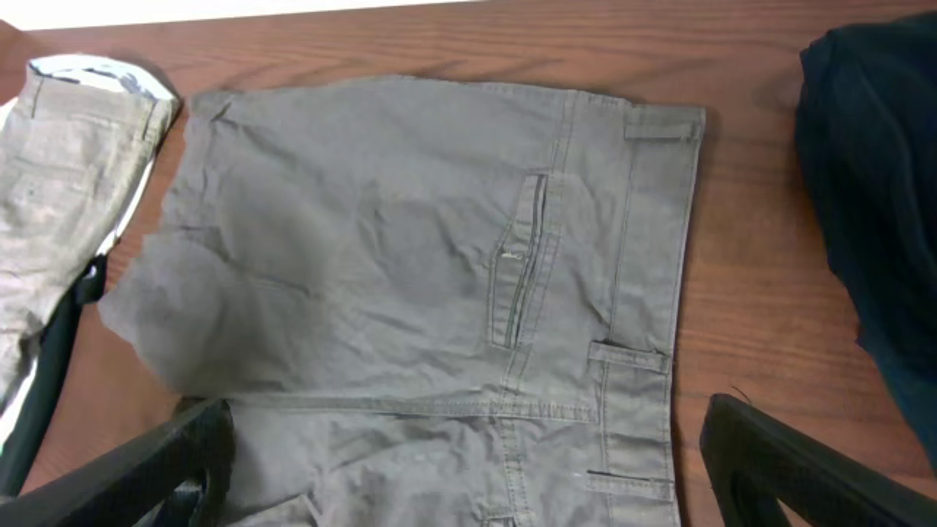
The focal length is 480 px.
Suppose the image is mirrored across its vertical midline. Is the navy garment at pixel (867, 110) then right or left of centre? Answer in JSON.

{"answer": "left"}

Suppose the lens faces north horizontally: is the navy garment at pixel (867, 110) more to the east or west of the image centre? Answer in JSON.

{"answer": "east"}

